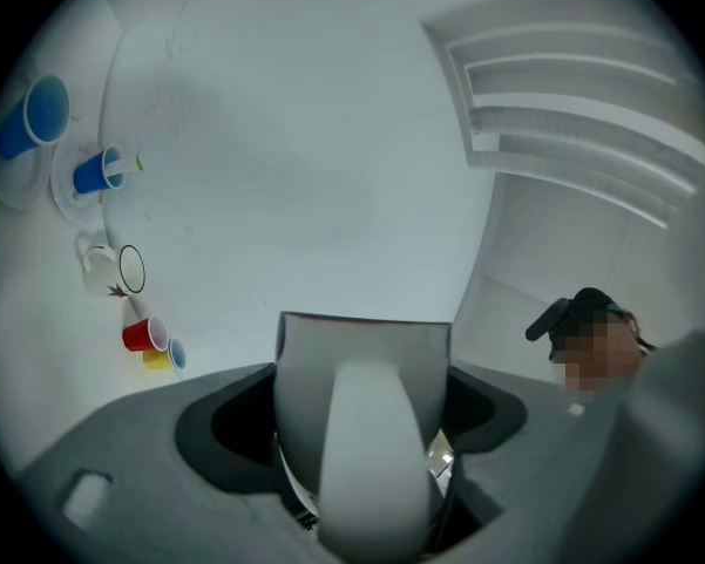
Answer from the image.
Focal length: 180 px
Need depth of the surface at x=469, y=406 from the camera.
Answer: approx. 5.3cm
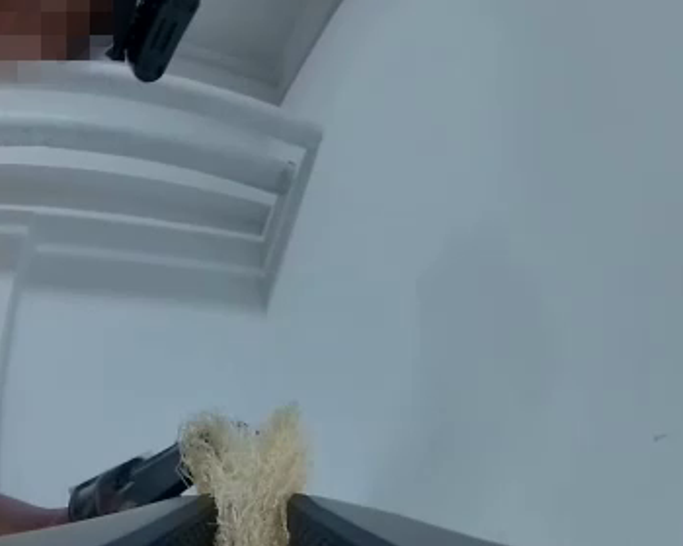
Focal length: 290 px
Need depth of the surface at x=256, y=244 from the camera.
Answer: approx. 131.6cm
